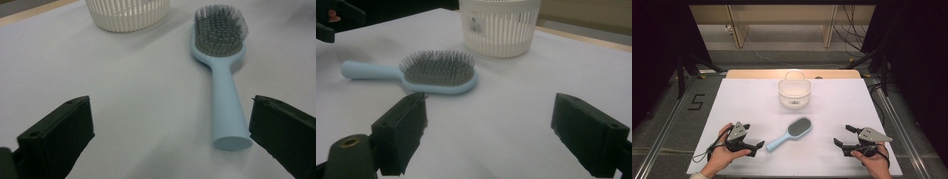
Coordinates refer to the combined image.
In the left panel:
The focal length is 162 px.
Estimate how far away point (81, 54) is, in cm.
23.9
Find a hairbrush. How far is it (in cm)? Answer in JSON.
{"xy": [223, 75], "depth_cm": 18.8}
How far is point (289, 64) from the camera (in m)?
0.23
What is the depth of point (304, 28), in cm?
30.5
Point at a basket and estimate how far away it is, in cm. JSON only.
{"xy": [127, 14], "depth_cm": 24.1}
